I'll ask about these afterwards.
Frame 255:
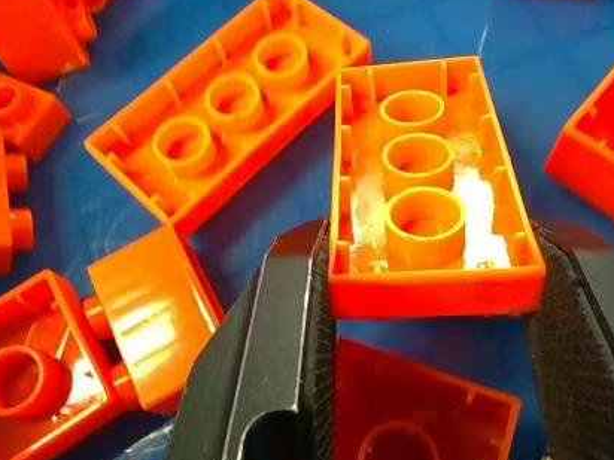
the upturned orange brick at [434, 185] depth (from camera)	9 cm
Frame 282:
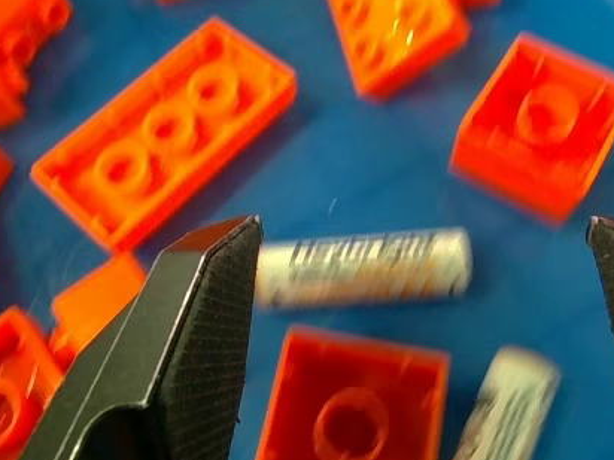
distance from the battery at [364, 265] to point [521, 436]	5 cm
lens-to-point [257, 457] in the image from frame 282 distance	11 cm
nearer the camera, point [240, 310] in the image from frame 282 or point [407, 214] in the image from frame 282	point [240, 310] in the image from frame 282
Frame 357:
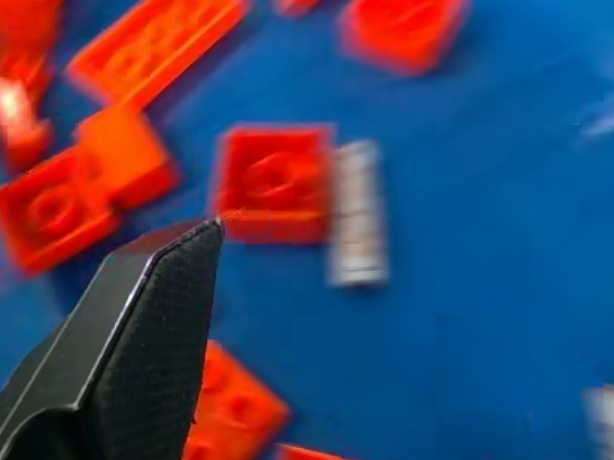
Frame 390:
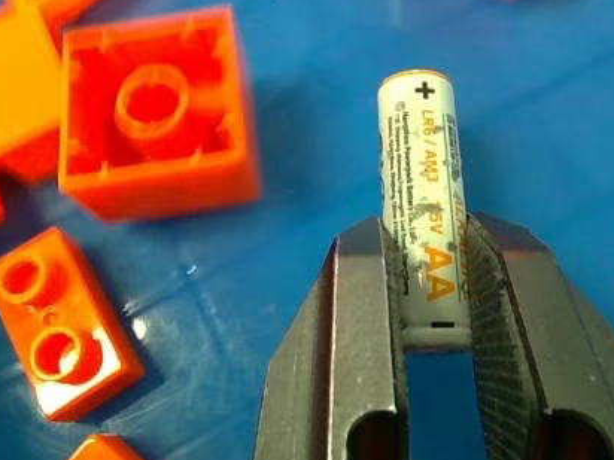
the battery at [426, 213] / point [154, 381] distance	6 cm
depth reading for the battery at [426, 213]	10 cm
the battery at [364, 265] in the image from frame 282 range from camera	13 cm
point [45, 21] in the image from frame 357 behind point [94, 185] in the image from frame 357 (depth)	4 cm
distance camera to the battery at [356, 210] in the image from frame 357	17 cm
